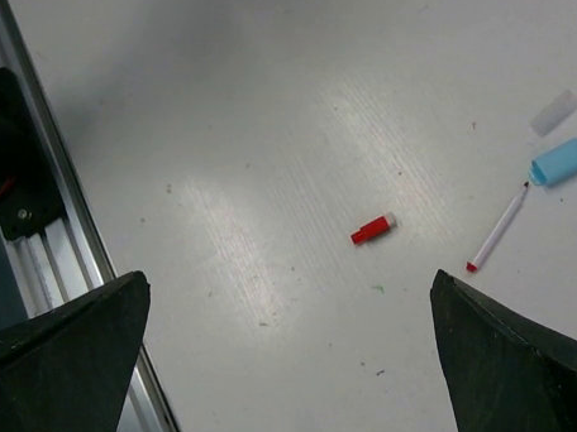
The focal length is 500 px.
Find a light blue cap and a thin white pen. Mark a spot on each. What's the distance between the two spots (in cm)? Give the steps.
Light blue cap: at (563, 162), depth ≈ 39.4 cm
Thin white pen: at (501, 226), depth ≈ 40.8 cm
Gap across the image ≈ 6.8 cm
Depth gap = 40.8 - 39.4 = 1.4 cm
Total distance = √(gap across the image² + depth gap²) = √(6.8² + 1.4²) = 6.9 cm
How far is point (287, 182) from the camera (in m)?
0.463
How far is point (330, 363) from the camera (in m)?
0.421
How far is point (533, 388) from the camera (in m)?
0.082
